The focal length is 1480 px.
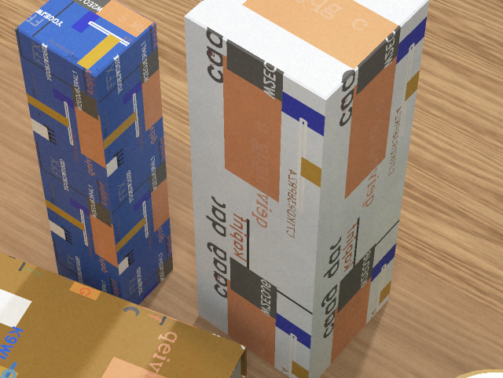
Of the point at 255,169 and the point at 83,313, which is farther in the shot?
the point at 83,313

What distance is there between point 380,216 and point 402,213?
45.19 inches

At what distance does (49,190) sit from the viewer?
70.5 centimetres

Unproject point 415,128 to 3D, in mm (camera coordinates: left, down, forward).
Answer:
(-211, -77, 1902)

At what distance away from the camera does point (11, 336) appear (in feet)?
2.33

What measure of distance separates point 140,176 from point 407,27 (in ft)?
0.53

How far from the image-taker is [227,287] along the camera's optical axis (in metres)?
0.71

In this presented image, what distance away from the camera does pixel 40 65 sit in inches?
24.76

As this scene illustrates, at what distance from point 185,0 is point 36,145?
1.38 m

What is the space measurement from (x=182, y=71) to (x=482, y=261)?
0.48m

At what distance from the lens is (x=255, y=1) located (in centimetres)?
58.6

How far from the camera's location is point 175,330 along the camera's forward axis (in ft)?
2.34

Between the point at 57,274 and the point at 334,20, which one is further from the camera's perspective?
the point at 57,274

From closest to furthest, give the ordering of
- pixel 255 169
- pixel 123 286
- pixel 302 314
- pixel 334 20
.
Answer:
pixel 334 20, pixel 255 169, pixel 302 314, pixel 123 286

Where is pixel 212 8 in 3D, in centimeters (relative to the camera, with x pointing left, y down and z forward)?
(1.5, -7.1, 58.3)

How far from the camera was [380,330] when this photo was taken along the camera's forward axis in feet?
2.45

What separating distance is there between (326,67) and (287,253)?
114mm

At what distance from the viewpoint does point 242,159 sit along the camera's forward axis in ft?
2.04

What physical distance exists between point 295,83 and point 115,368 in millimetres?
204

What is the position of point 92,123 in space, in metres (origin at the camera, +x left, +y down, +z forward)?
(0.068, -0.028, 0.633)

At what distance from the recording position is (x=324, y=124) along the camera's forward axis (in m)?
0.57

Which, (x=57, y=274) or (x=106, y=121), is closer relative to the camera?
(x=106, y=121)

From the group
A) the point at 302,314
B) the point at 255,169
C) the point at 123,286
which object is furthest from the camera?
the point at 123,286
